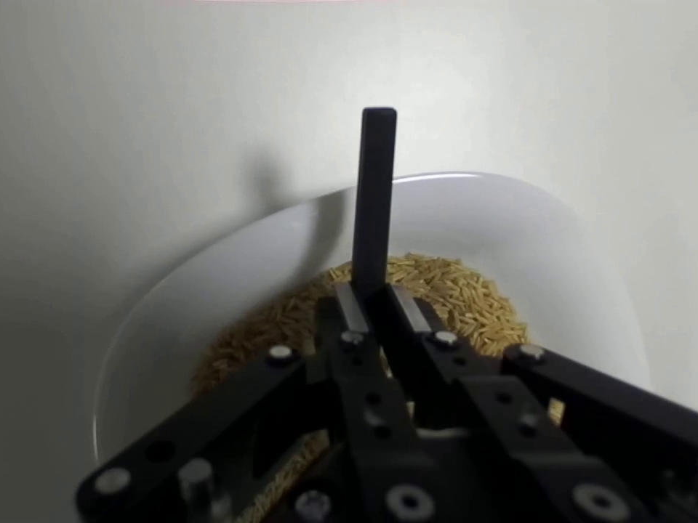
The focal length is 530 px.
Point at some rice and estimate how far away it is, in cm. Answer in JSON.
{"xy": [463, 298], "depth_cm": 21.7}
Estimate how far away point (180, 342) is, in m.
0.212
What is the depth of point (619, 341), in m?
0.227
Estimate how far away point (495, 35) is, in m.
0.222
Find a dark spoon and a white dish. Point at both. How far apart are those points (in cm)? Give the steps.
Dark spoon: pixel (374, 182), depth ≈ 15.5 cm
White dish: pixel (515, 200), depth ≈ 20.3 cm
Offset across the image ≈ 6.3 cm
Depth offset = 20.3 − 15.5 = 4.8 cm
Total distance = √(offset across the image² + depth offset²) = √(6.3² + 4.8²) = 7.9 cm
